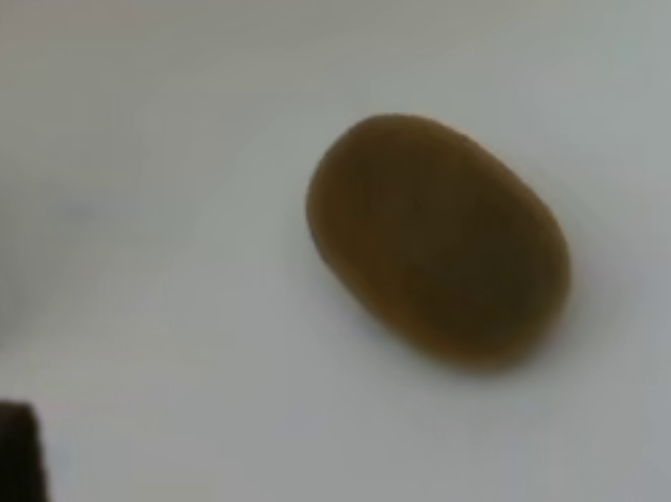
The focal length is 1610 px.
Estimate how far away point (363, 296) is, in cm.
43.0
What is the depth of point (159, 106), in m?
0.517
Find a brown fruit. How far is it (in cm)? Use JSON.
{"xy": [441, 240], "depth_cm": 42.5}
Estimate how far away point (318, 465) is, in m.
0.424
